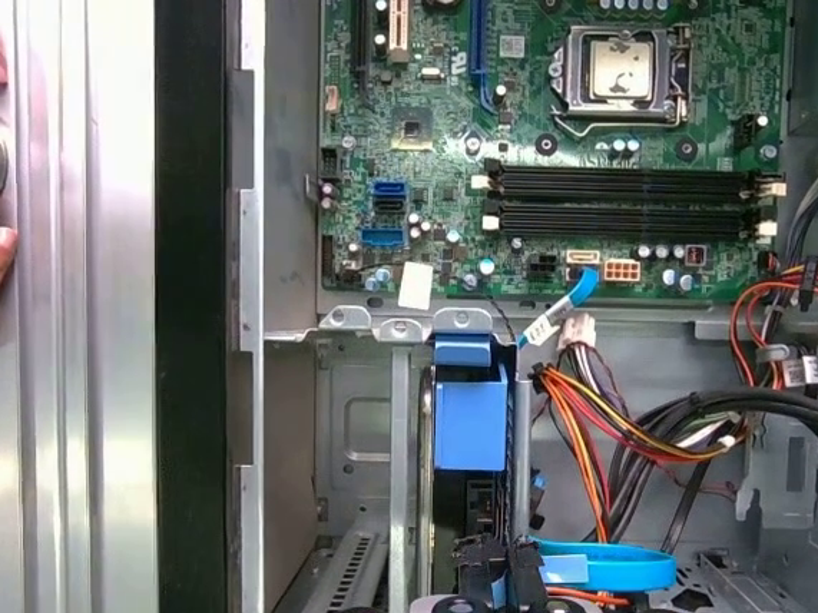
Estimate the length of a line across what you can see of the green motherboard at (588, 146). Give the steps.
Real size ≈ 24.6 cm
Edge pixels: (321, 141), (778, 151)
Size in pixels = √((778 - 321)² + (151 - 141)²) = 457 px
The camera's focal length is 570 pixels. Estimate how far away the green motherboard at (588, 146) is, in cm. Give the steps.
Distance from the camera = focal length · real size / size in pixels = 570 · 24.6 / 457 = 30.7 cm
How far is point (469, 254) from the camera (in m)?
0.31
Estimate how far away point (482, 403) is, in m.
0.17
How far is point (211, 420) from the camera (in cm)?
15.4
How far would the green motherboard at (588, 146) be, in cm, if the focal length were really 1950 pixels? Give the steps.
Distance from the camera = focal length · real size / size in pixels = 1950 · 24.6 / 457 = 105.0 cm
